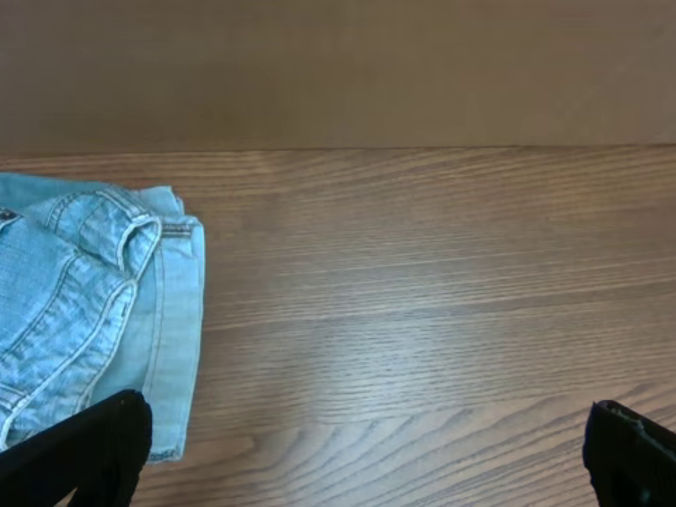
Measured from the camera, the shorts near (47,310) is 34.2 cm away.
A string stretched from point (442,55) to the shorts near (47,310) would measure 33.6 cm.
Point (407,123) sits 40.8 cm from the camera.
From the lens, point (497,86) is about 35.8 cm away.
